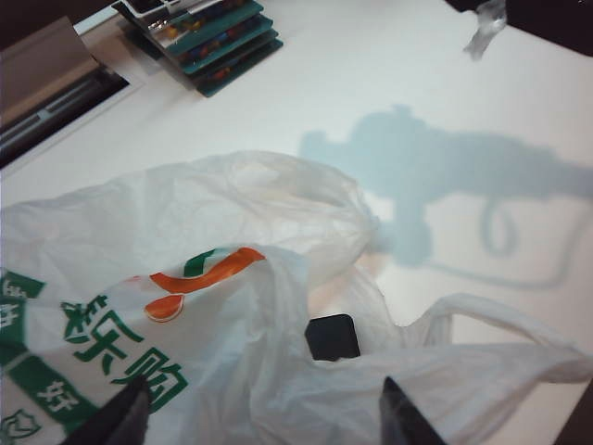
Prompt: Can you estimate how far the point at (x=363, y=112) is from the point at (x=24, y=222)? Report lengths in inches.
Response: 13.3 inches

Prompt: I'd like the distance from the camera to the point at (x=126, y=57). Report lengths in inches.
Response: 21.8 inches

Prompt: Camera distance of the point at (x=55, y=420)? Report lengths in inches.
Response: 7.9 inches

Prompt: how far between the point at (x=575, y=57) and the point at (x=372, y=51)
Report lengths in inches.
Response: 9.2 inches

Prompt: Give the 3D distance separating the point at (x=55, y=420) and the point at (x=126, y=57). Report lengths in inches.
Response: 19.0 inches

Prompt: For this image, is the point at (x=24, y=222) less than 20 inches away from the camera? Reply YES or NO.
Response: YES

